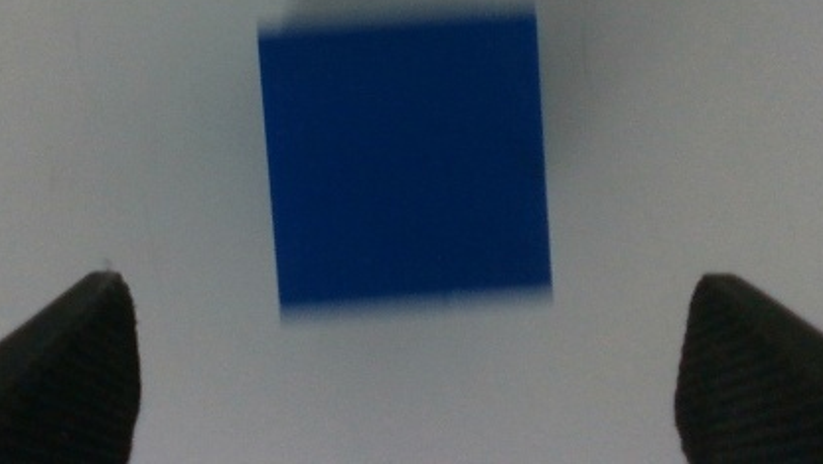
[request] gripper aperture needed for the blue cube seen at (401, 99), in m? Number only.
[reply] 0.047
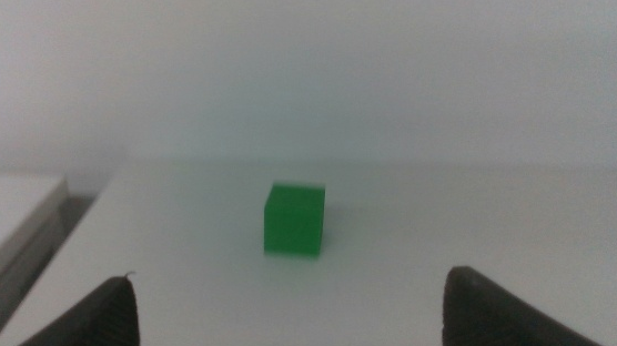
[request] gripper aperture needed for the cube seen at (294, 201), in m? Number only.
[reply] 0.052
